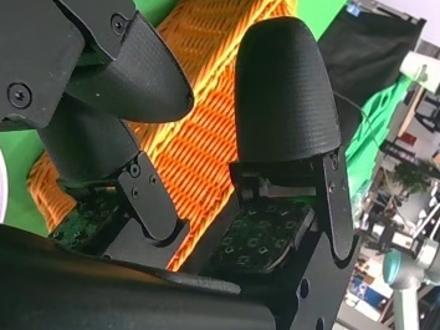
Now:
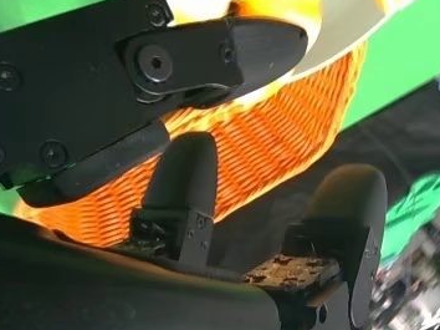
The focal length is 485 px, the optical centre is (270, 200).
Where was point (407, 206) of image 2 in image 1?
[365, 130]
